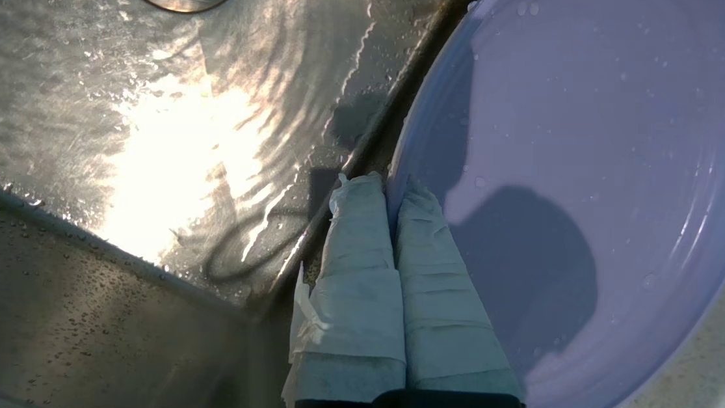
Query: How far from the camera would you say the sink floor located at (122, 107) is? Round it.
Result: Depth: 38 cm.
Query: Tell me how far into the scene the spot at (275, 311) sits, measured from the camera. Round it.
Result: 42 cm.
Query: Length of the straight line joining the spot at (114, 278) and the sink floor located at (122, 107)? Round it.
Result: 16 cm
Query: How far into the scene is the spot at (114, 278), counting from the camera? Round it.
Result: Roughly 34 cm from the viewpoint.
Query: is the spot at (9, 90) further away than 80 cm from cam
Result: No
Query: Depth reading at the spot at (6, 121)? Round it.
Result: About 35 cm from the camera.
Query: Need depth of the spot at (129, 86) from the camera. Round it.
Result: I'd estimate 38 cm.
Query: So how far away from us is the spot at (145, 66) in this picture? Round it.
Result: It's roughly 38 cm from the lens.
